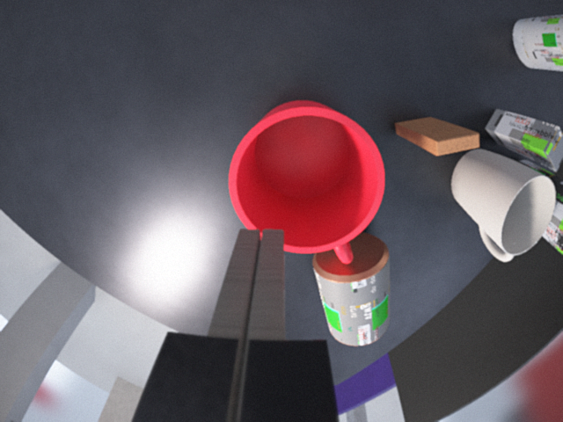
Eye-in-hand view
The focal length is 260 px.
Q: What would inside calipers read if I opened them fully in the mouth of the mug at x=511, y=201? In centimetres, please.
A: About 7.5 cm
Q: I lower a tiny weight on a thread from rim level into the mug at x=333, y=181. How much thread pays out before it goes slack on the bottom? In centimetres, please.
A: About 8.2 cm
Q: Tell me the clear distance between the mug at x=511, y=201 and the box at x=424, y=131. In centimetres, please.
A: About 4.8 cm
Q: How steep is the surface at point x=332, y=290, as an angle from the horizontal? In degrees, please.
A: About 40°
